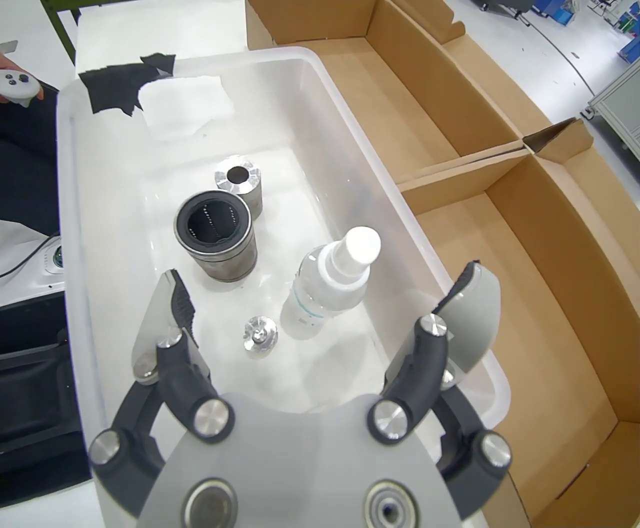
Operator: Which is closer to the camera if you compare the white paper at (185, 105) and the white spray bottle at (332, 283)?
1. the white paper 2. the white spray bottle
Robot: 2. the white spray bottle
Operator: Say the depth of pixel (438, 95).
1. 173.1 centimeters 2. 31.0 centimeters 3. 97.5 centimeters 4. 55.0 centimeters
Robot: 2. 31.0 centimeters
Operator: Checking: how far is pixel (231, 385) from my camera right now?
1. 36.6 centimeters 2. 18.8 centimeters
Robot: 2. 18.8 centimeters
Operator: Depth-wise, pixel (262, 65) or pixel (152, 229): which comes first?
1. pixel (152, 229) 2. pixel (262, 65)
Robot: 2. pixel (262, 65)
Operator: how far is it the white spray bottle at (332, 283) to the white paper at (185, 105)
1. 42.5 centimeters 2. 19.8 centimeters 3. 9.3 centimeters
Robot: 2. 19.8 centimeters
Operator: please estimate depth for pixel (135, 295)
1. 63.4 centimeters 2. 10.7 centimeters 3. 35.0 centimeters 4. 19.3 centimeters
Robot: 4. 19.3 centimeters
